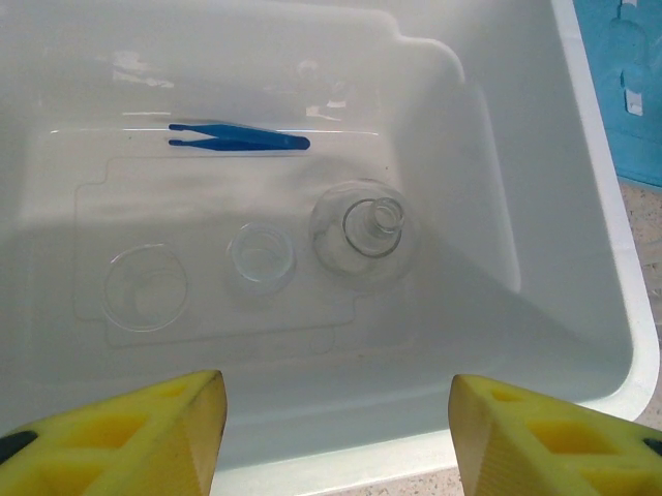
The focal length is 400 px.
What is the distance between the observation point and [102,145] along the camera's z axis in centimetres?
29.4

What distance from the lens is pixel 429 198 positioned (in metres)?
0.30

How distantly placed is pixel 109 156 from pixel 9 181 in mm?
66

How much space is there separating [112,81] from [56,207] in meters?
0.10

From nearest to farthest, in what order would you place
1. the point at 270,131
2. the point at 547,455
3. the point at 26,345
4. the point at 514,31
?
the point at 547,455, the point at 514,31, the point at 26,345, the point at 270,131

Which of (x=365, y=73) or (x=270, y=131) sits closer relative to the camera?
(x=365, y=73)

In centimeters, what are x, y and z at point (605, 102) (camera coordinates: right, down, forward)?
(28.3, -14.9, 41.0)

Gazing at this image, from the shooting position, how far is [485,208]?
23.9 centimetres

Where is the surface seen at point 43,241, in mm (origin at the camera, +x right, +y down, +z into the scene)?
(-197, -4, 274)

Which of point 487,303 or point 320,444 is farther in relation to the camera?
point 487,303

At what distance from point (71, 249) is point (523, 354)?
29.2 cm

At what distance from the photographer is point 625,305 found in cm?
16.1

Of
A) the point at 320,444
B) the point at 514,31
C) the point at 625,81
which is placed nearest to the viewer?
the point at 320,444

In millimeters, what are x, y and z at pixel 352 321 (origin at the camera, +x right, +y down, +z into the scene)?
(16, 57, 309)

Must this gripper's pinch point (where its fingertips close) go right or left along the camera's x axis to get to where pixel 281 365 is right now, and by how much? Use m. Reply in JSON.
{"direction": "left", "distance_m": 0.037}

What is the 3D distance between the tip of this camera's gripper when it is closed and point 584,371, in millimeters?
130

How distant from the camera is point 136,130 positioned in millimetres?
301

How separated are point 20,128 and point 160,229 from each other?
4.74 inches

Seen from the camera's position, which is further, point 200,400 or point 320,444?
point 320,444

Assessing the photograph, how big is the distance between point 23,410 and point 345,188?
264 millimetres

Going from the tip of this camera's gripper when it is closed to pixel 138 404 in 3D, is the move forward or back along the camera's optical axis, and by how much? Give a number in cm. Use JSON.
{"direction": "back", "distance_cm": 2.0}

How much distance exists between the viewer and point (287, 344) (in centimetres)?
29.5

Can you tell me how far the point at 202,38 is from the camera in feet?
0.76

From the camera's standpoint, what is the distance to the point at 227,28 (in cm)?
22.6

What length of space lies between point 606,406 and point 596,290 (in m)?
0.05

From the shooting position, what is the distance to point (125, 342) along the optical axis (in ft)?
0.89

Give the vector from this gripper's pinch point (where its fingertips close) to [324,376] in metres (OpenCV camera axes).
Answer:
(-0.006, 0.061, 0.203)
